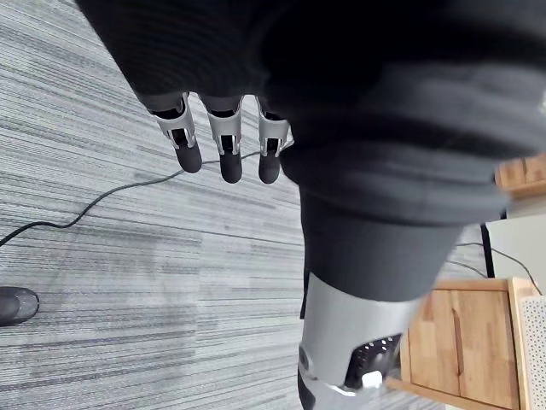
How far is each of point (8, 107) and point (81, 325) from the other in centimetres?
45.5

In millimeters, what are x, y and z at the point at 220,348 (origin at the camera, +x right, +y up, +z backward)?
(-153, -353, -673)

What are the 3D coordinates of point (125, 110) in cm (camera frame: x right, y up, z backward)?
(-37.3, 24.9, -62.8)

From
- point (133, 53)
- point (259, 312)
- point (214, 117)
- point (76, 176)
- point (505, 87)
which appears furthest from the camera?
point (259, 312)

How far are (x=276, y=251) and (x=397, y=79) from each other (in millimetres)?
801

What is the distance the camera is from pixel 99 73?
1.982 ft

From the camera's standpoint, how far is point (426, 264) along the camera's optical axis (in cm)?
6.2

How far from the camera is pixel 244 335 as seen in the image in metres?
0.72

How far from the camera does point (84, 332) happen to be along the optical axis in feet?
1.69

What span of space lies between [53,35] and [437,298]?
1.41 metres

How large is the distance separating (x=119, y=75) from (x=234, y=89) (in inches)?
28.72

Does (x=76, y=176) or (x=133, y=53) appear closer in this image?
(x=133, y=53)

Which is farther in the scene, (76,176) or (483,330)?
(483,330)

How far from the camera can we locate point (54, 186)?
0.52m

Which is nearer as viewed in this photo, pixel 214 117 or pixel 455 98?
pixel 455 98

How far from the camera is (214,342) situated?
0.67 metres

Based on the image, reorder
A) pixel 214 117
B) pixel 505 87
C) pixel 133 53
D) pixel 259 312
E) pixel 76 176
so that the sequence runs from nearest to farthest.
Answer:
1. pixel 505 87
2. pixel 133 53
3. pixel 214 117
4. pixel 76 176
5. pixel 259 312

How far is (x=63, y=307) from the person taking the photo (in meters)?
0.50

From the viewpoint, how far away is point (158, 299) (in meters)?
0.60

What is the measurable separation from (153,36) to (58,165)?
635 millimetres

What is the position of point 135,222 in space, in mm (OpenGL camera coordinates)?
(-334, -21, -600)

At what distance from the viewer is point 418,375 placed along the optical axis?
1.03 m

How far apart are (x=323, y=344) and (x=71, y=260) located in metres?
0.63
